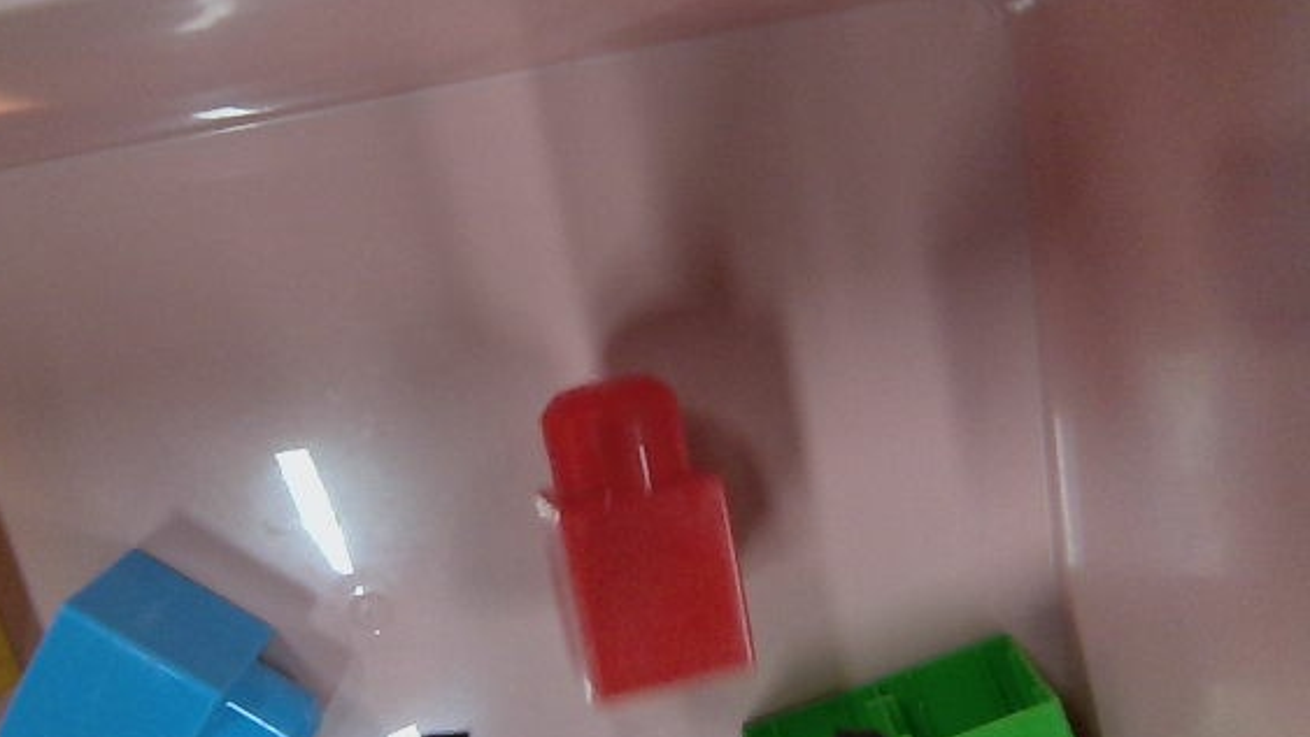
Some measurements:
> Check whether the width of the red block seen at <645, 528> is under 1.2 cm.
No
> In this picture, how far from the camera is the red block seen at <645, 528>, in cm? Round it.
19 cm
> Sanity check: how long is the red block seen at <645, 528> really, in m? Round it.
0.06 m
